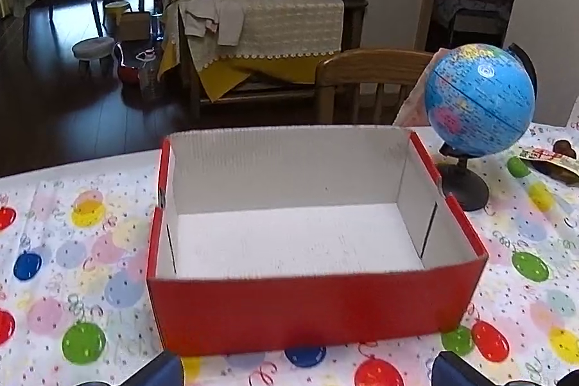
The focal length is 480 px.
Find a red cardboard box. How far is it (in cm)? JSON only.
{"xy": [286, 237], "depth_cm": 53.7}
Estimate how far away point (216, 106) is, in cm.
226.0
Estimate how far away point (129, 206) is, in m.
0.562
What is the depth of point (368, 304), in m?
0.390
